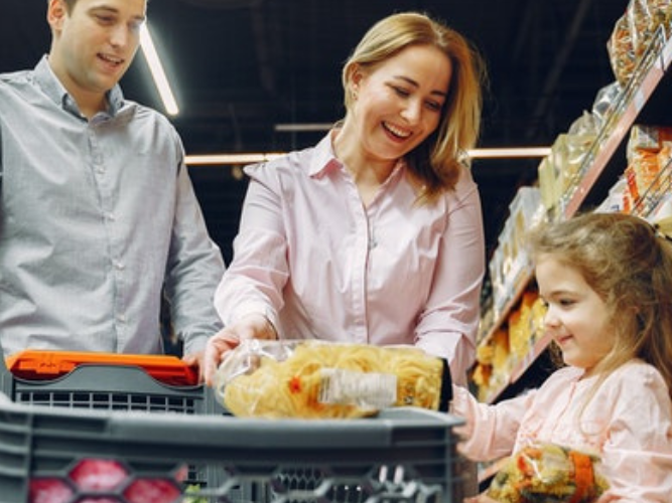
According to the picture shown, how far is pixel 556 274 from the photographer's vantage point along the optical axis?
1.98 m

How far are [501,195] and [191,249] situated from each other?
1165cm

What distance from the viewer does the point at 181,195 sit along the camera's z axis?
80.9 inches

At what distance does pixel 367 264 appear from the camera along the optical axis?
1901mm

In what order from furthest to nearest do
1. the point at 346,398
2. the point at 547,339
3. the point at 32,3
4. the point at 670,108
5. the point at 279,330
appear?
the point at 32,3 > the point at 547,339 > the point at 670,108 > the point at 279,330 > the point at 346,398

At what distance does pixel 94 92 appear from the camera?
2033mm

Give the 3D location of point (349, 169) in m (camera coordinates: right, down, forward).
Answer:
(0.03, -0.16, 2.05)

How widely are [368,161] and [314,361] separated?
95cm

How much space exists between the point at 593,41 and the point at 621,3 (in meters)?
1.10

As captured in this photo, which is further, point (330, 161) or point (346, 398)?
point (330, 161)

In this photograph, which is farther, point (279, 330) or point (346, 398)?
point (279, 330)

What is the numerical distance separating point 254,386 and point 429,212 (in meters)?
0.84

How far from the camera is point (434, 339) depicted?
5.97ft

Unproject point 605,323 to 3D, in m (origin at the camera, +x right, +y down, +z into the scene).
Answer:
(0.49, 0.13, 1.92)

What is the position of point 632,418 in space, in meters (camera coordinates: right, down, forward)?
(0.48, 0.27, 1.69)

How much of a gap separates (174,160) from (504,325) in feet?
14.1

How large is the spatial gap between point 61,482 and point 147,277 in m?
1.15

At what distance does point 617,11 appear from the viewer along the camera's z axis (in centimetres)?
981

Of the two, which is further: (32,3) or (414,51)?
(32,3)

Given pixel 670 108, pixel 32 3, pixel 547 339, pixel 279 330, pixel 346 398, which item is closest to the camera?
pixel 346 398

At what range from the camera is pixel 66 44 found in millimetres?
2042

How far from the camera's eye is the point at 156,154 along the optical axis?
2009 mm

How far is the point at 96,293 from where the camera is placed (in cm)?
185
